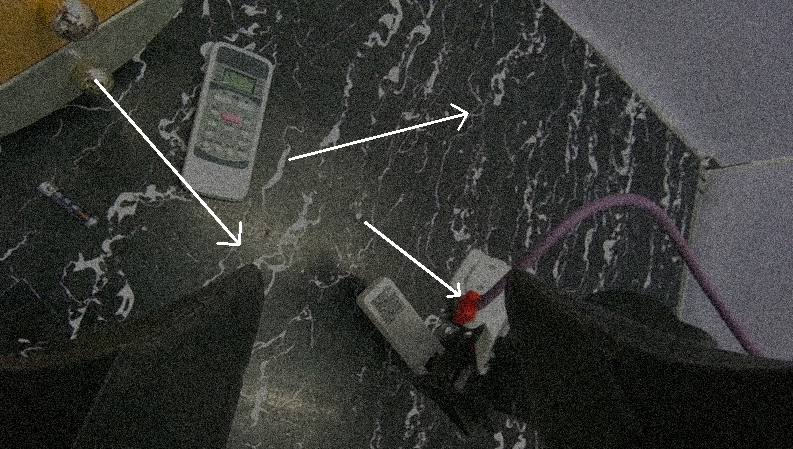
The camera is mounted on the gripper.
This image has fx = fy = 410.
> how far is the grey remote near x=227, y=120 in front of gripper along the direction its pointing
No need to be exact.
~21 centimetres
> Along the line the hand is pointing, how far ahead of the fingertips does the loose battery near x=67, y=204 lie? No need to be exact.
~12 centimetres
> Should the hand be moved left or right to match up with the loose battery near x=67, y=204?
Left
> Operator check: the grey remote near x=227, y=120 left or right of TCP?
Left
